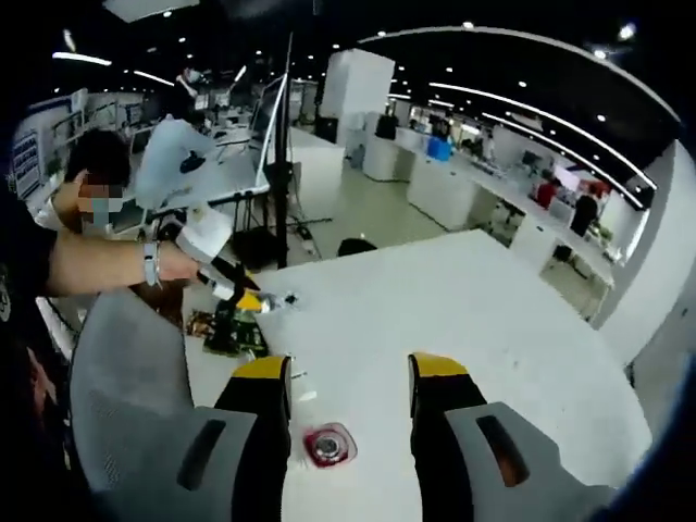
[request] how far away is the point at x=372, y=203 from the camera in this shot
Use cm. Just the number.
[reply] 276.2
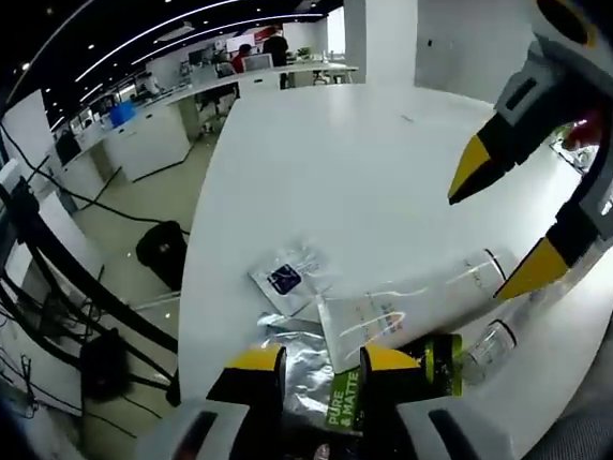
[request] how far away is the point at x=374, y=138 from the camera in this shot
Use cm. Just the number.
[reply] 38.0
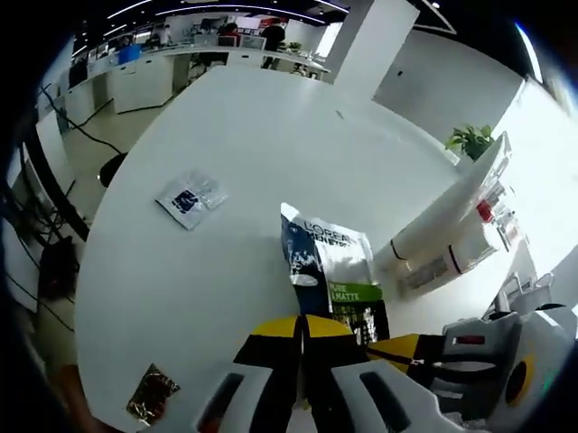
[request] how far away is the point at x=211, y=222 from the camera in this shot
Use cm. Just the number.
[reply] 17.0
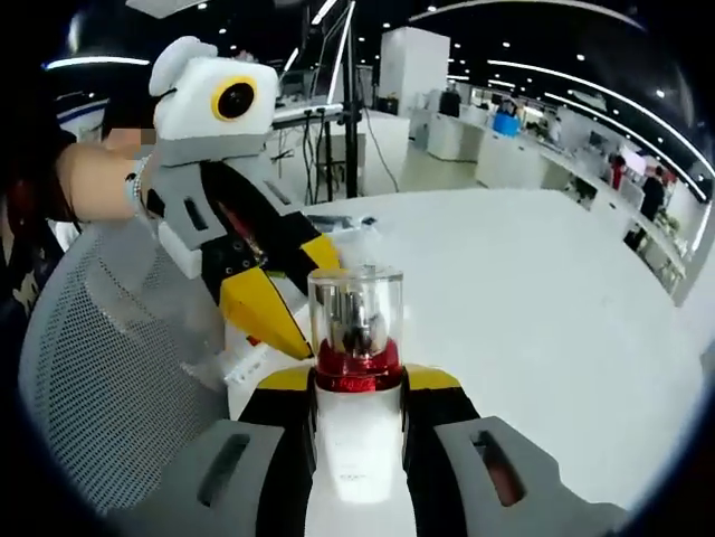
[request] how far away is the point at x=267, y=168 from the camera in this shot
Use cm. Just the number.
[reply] 14.7
